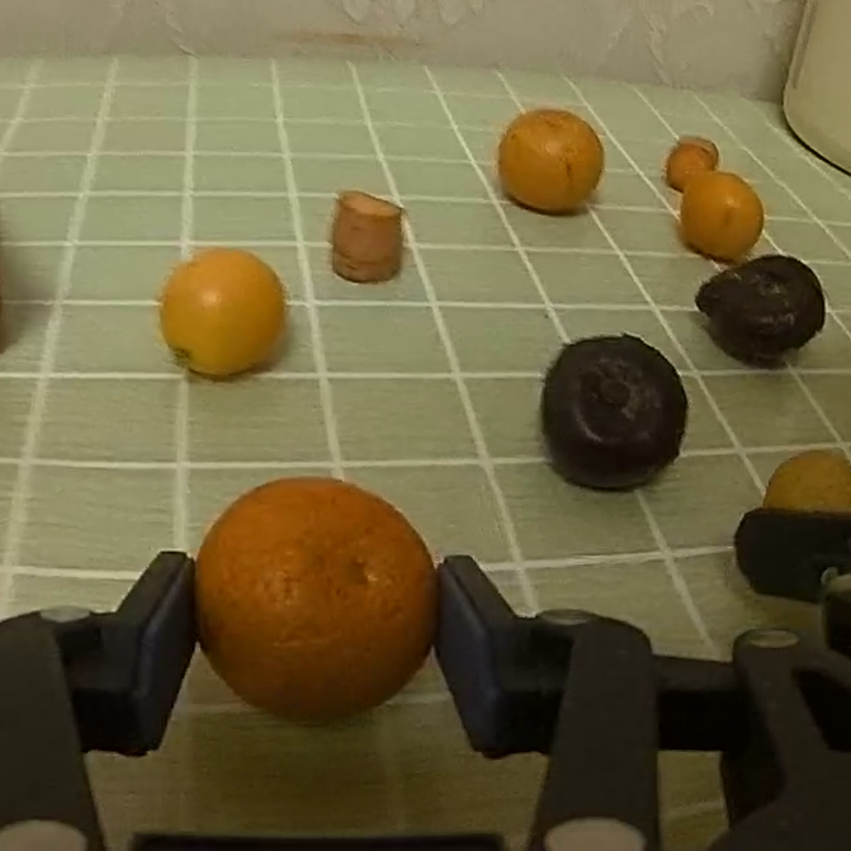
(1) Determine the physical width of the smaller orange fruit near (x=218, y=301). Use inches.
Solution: approximately 1.3 in
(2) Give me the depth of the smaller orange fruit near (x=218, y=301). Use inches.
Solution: approximately 9.4 in
